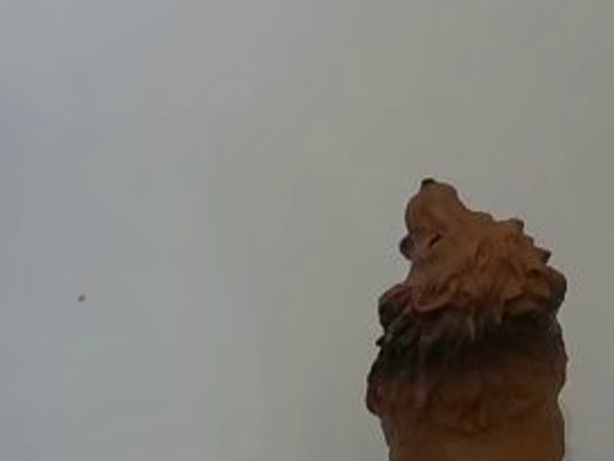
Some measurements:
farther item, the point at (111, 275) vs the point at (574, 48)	the point at (574, 48)
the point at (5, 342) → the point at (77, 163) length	5.2 cm
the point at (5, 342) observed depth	21.2 cm
